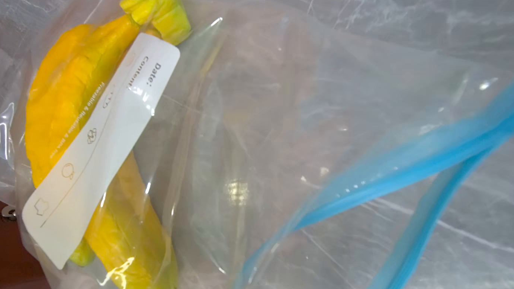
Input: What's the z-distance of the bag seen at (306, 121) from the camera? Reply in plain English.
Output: Looking through the camera, the bag seen at (306, 121) is about 0.168m away.
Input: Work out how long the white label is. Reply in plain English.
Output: The maximum extent of the white label is roughly 0.150m.
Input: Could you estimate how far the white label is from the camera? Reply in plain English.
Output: From the lens, the white label is about 0.165m away.
